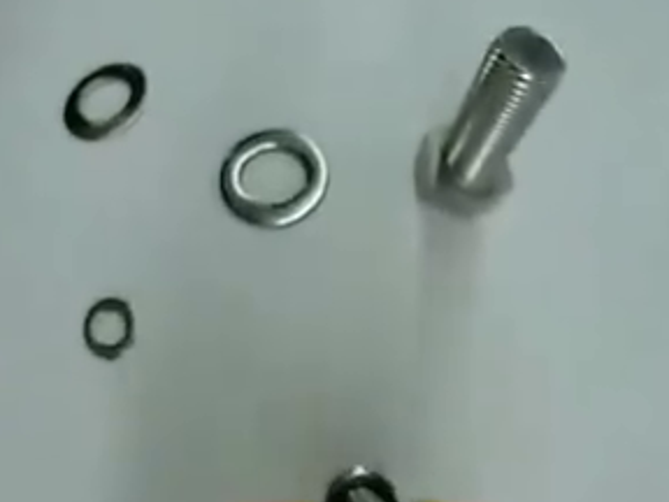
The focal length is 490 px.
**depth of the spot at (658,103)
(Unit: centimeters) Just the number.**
18.4

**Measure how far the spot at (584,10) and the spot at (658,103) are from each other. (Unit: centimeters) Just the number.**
5.9

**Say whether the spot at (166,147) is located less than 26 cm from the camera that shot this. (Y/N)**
Y.

